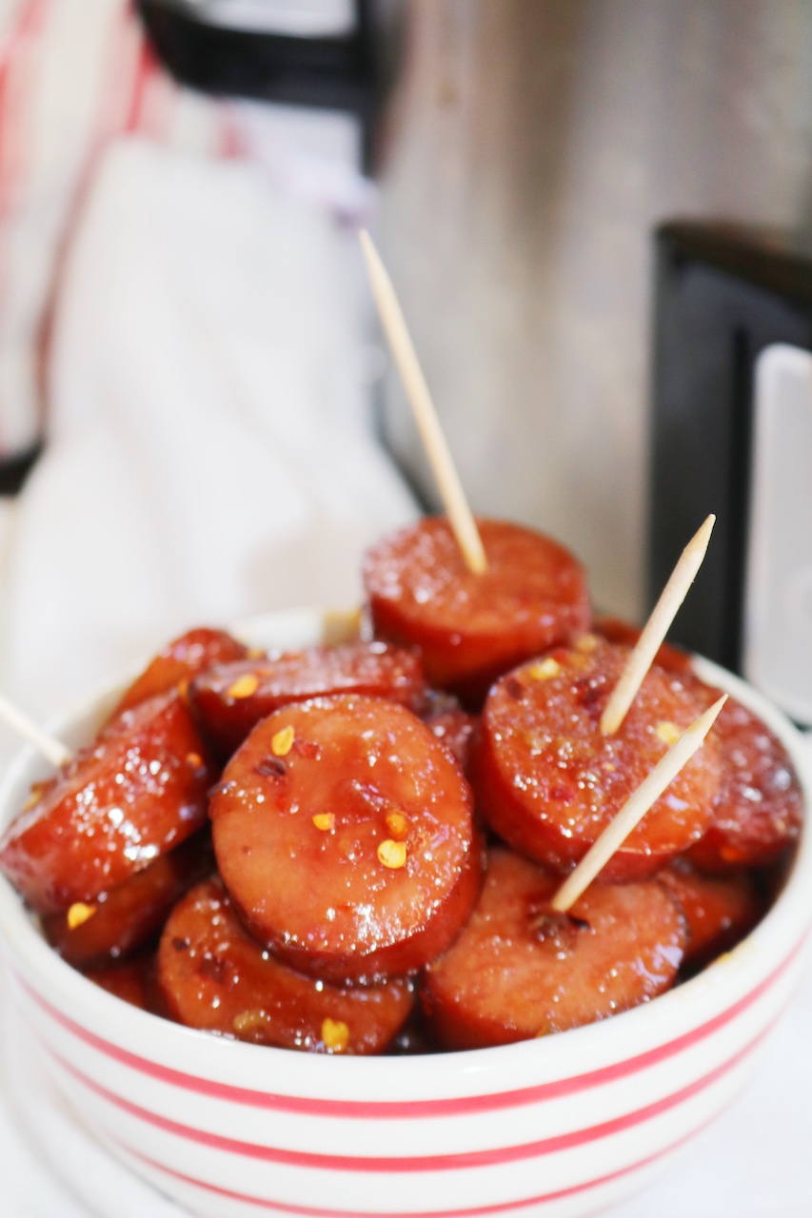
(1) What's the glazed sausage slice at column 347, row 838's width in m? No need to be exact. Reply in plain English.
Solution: About 0.03 metres.
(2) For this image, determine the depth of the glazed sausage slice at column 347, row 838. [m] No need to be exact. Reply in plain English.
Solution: Roughly 0.18 metres from the viewpoint.
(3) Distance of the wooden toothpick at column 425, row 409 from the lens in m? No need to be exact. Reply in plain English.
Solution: About 0.21 metres from the camera.
